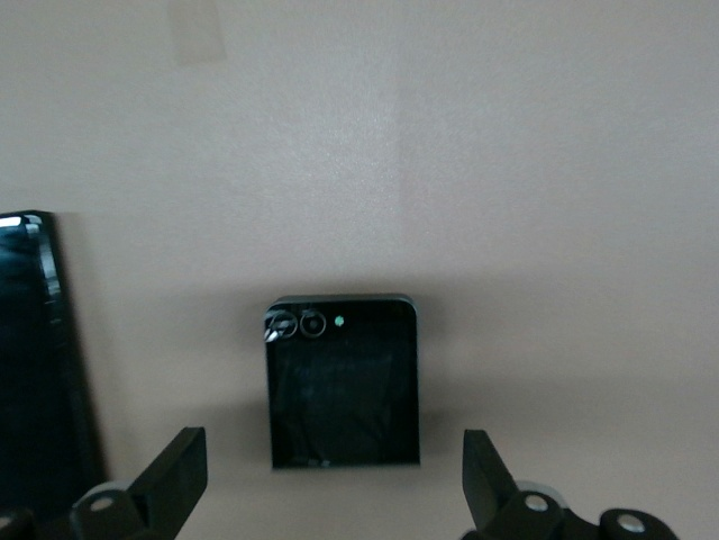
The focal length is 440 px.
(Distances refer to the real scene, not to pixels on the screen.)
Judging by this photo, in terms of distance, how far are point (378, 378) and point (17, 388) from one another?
172 mm

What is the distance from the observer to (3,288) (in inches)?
7.84

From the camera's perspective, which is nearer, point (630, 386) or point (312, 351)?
point (312, 351)

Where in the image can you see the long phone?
[34,360]

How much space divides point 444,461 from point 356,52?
20.2cm

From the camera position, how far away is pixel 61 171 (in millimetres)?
202

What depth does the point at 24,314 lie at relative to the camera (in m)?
0.20

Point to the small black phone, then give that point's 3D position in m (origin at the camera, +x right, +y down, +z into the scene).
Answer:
[343,384], at (-0.009, 0.049, 0.194)

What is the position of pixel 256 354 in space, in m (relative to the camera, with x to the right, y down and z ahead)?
(-0.052, 0.039, 0.213)

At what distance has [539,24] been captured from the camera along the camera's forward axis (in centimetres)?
19.6

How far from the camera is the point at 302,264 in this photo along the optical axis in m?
0.21

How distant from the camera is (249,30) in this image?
0.640ft

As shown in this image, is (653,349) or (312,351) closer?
(312,351)

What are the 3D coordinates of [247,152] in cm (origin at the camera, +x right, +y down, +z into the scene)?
(-5.3, -5.7, 20.1)

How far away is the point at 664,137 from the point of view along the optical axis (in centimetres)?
20.3

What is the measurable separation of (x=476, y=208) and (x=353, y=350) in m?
0.09

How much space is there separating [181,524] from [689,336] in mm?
237

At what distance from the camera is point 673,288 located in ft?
0.69
